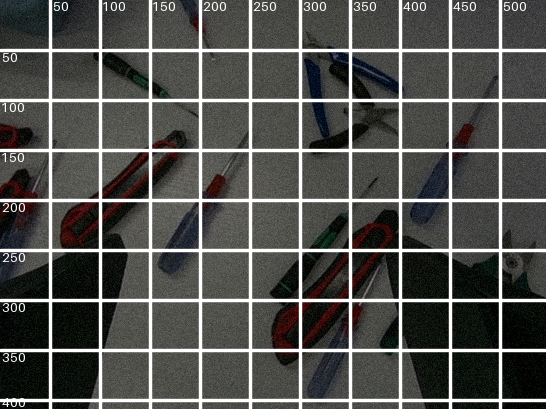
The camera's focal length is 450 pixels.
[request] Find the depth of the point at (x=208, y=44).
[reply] The range from the camera to the point at (x=208, y=44) is 47.3 centimetres.
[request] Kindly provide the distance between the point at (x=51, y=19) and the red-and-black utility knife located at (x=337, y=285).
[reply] The distance from the point at (x=51, y=19) to the red-and-black utility knife located at (x=337, y=285) is 40.6 centimetres.
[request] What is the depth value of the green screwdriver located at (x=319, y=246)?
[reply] The green screwdriver located at (x=319, y=246) appears at a camera distance of 39.3 centimetres.
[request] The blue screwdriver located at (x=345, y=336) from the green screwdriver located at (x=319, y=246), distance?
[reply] The green screwdriver located at (x=319, y=246) lies at a distance from the blue screwdriver located at (x=345, y=336) of about 7.7 centimetres.
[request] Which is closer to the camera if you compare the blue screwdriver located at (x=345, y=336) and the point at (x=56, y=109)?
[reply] In this photo, of the blue screwdriver located at (x=345, y=336) and the point at (x=56, y=109), the one closer to the camera is the blue screwdriver located at (x=345, y=336).
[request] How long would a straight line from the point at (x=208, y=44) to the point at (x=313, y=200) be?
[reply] A straight line from the point at (x=208, y=44) to the point at (x=313, y=200) would be 21.0 centimetres long.
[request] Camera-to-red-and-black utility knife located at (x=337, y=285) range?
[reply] The z-distance from the camera to the red-and-black utility knife located at (x=337, y=285) is 37.8 centimetres.
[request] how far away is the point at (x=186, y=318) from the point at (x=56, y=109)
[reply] The point at (x=186, y=318) lies at a distance from the point at (x=56, y=109) of about 27.0 centimetres.
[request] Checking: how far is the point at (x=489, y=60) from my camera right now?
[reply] Relative to the camera, the point at (x=489, y=60) sits at a depth of 43.6 centimetres.
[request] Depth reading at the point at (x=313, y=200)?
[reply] The estimated depth of the point at (x=313, y=200) from the camera is 41.5 centimetres.
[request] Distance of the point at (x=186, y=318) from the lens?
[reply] The depth of the point at (x=186, y=318) is 39.7 centimetres.
